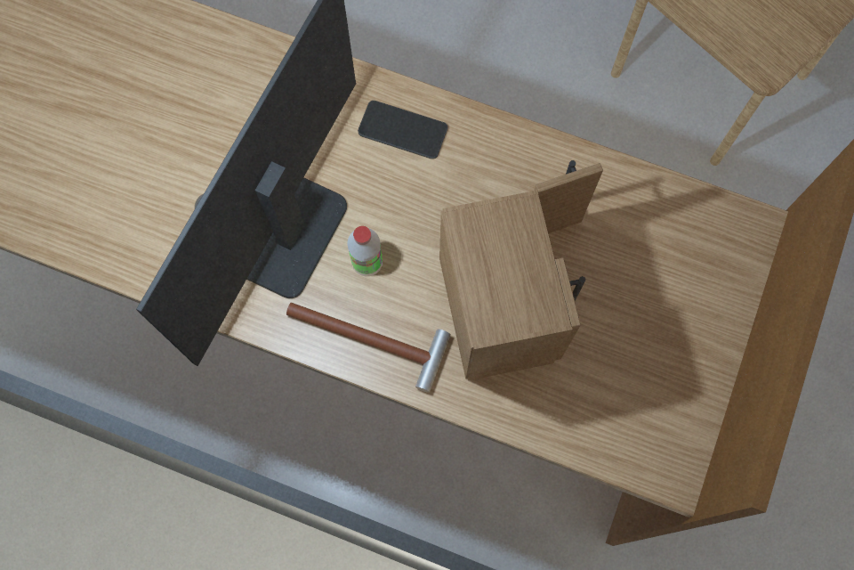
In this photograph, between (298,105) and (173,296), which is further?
(298,105)

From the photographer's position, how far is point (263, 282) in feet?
6.150

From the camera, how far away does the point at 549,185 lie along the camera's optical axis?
166.7 cm

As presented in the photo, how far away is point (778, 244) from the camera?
1.897m

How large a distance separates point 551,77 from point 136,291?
1.544 metres

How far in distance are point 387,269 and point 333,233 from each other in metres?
0.120

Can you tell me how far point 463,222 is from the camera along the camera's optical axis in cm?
165.0

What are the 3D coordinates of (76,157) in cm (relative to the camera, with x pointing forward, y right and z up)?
(195.4, -66.1, 24.1)

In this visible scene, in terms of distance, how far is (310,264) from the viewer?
188.4 centimetres

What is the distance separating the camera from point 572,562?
2.609m

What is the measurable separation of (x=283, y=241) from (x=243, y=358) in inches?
38.06

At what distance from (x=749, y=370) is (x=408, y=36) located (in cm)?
164.8

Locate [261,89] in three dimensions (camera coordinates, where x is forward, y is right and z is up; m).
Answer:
(1.993, -0.319, 0.376)

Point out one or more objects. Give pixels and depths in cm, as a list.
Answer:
- monitor (260, 195): 164.8 cm
- bottle (365, 251): 177.3 cm

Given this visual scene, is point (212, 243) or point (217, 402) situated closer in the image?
point (212, 243)

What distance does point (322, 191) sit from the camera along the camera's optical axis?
192.3cm

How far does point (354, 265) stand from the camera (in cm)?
185.4

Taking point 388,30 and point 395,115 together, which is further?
point 388,30
